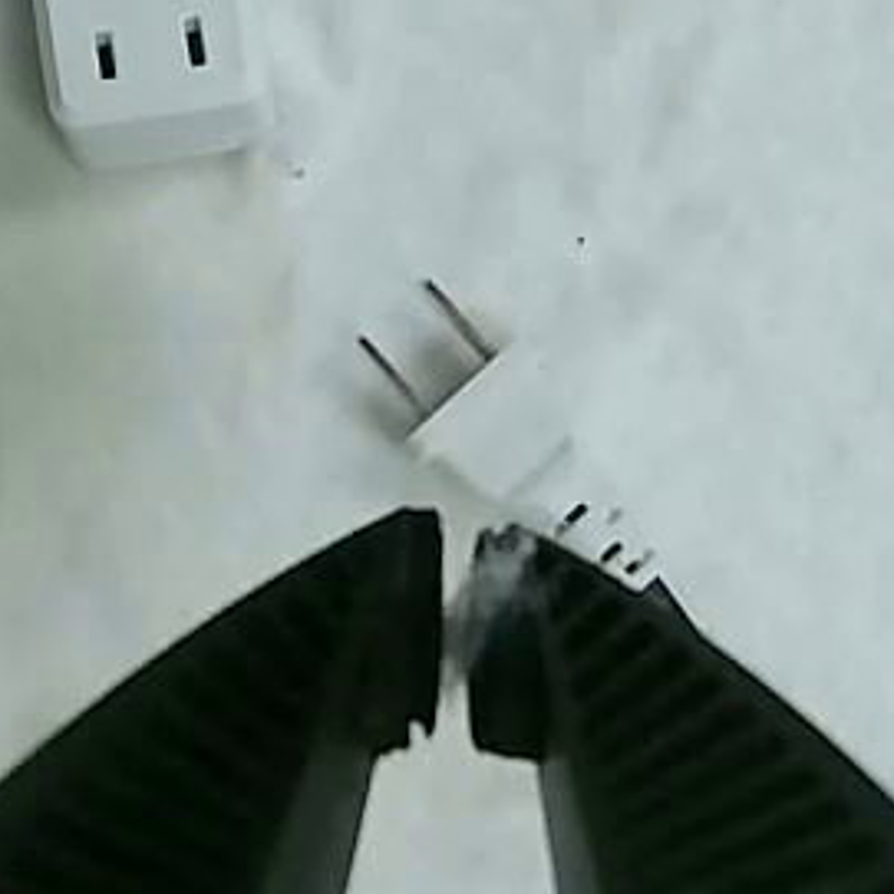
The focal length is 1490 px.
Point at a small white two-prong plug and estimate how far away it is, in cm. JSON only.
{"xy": [499, 433], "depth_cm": 21.1}
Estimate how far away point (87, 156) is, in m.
0.207
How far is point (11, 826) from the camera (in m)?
0.093
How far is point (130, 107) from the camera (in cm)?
20.1
